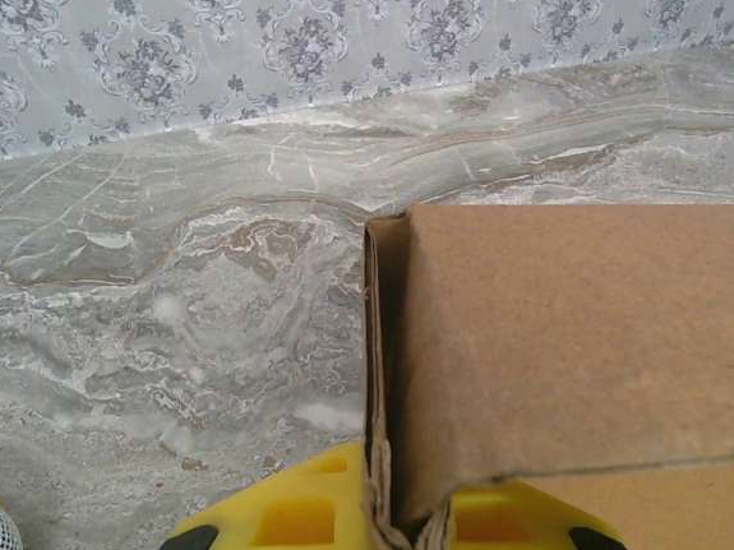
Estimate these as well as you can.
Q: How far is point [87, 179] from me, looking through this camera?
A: 345 mm
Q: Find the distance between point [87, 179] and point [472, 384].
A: 356 mm
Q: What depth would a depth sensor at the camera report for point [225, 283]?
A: 286 mm
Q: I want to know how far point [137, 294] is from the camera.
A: 282 mm
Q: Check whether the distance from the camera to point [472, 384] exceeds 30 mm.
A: Yes
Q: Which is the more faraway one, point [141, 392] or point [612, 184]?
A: Point [612, 184]
